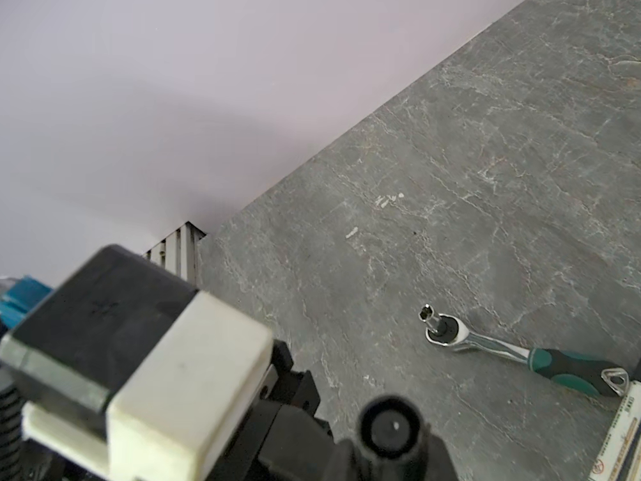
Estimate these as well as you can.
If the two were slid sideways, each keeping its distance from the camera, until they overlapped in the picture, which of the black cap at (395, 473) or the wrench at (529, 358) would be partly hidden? The wrench
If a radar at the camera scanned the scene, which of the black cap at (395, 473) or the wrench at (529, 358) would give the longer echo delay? The wrench
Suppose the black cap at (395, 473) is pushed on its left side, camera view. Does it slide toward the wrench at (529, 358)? Yes
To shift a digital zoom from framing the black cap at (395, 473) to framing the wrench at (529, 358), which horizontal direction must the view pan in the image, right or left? Right
